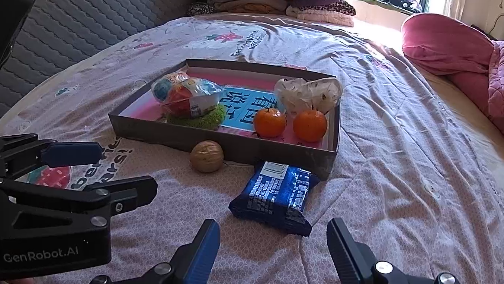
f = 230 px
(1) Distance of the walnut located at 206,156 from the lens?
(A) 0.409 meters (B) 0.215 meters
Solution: (B) 0.215 meters
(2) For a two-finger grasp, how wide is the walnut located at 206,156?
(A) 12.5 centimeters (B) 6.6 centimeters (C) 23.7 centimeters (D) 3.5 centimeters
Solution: (D) 3.5 centimeters
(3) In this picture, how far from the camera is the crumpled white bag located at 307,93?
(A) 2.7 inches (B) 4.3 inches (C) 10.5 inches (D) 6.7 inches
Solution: (C) 10.5 inches
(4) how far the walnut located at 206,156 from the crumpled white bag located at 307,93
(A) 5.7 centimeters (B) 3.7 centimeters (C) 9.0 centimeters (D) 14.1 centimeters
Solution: (D) 14.1 centimeters
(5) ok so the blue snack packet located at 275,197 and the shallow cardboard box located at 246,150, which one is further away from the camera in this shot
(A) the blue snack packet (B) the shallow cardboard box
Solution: (B) the shallow cardboard box
